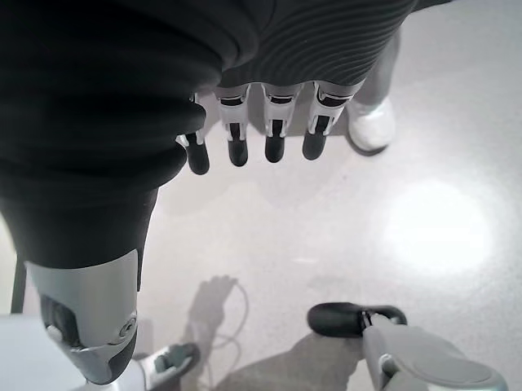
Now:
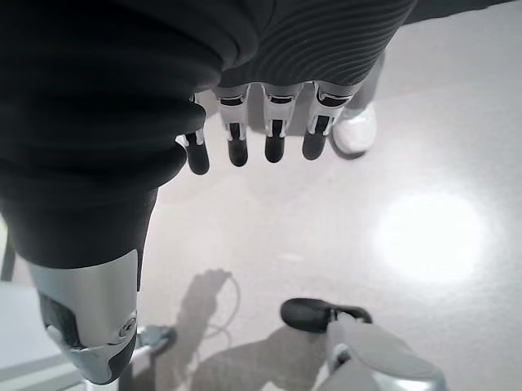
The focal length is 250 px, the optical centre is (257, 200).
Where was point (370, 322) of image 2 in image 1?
[405, 321]
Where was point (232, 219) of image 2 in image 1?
[247, 226]
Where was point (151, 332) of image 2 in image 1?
[175, 352]
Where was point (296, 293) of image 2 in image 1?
[322, 298]
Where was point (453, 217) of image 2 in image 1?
[476, 204]
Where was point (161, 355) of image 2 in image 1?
[186, 375]
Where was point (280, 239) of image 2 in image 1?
[298, 243]
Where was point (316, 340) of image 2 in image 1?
[348, 346]
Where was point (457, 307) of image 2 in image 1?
[492, 297]
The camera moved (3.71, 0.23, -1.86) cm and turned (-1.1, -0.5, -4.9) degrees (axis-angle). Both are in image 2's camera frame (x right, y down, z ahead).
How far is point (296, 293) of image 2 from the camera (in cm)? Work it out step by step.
Same point in image 1: (322, 298)
Lens distortion: small
Corrected for the turn = (322, 298) rotated by (1.1, 0.5, 4.9) degrees = (315, 298)
Disparity in x = 315 - 296 = 19 px
Pixels from centre = 315 - 257 = 58 px
Depth = (focal length * move right - pixels from centre * move ahead) / disparity = (250 * 3.71 - 58 * (-1.86)) / 19 = (927.5 - (-107.88)) / 19 = 1035.38 / 19 = 54.5 cm
